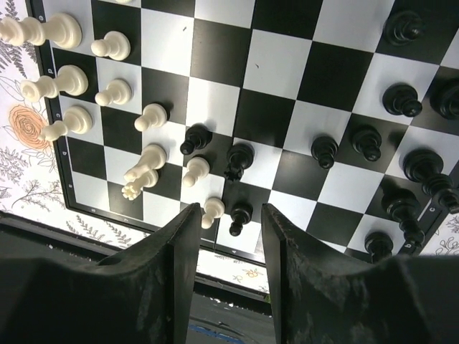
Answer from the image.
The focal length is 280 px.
From the fingertips, how far forward (along the gripper axis) is the white pawn at 213,211? A rough figure will do.
3 centimeters.
Please say distance from gripper finger tip until the black pawn at 240,216. A rough figure will do.
5 centimeters.
Is the white pawn at 213,211 to the gripper's left or to its right?
Left.
